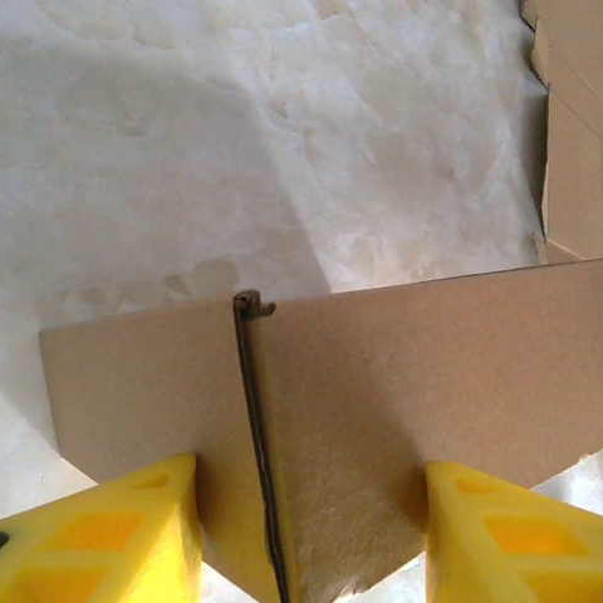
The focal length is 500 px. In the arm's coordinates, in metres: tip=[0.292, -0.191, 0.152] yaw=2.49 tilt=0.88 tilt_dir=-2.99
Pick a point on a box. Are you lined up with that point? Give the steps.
Box: at (314, 405)
Going straight down, the gripper lands at: (312, 486)
Offset right in the picture ≈ -0.009 m
Offset up in the picture ≈ 0.016 m
Picture right, in the arm's axes = (cos(yaw), sin(yaw)) = (cos(2.49), sin(2.49)) = (-0.795, 0.606)
Picture up, in the arm's axes = (-sin(yaw), cos(yaw)) = (-0.606, -0.795)
Move = offset right · picture right + offset up · picture up = -0.009 · (-0.795, 0.606) + 0.016 · (-0.606, -0.795) = (-0.003, -0.018) m
Goal = tip + move = (0.292, -0.191) + (-0.003, -0.018) = (0.289, -0.209) m
Length of the move = √((-0.003)² + (-0.018)²) = 0.018 m
Lined up (within 0.02 m)? 0.018 < 0.02, so yes
